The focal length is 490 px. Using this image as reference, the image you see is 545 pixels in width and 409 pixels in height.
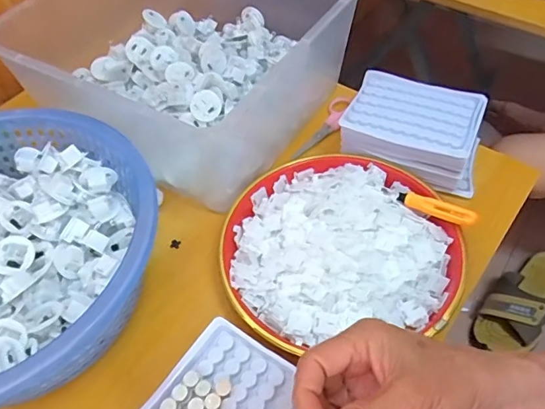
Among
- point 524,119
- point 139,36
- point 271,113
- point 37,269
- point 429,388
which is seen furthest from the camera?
point 524,119

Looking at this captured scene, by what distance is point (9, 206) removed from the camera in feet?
1.470

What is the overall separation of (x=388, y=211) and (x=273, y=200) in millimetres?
114

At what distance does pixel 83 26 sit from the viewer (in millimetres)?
692

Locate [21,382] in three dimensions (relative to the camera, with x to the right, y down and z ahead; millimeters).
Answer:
(-161, 114, 319)

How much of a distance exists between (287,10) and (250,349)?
0.440 meters

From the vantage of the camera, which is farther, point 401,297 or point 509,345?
point 509,345

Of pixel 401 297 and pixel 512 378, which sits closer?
pixel 512 378

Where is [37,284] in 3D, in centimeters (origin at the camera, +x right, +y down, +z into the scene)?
(-19.2, 6.5, 40.8)

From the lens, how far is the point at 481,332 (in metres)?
0.911

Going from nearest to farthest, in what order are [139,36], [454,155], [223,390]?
[223,390] → [454,155] → [139,36]

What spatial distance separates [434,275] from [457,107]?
0.186m

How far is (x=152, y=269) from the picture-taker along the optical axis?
48.5 centimetres

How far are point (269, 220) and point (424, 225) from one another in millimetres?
146

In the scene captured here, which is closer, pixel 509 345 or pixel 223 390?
pixel 223 390

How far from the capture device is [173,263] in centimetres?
48.7

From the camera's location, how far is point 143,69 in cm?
59.0

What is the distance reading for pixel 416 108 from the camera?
51.1 centimetres

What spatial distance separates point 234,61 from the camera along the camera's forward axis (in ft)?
1.899

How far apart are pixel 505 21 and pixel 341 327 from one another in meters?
0.568

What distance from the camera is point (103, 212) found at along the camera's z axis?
0.442 m

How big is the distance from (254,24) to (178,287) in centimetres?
35.2

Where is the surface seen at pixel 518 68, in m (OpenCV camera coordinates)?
(0.677, -0.375, 1.346)
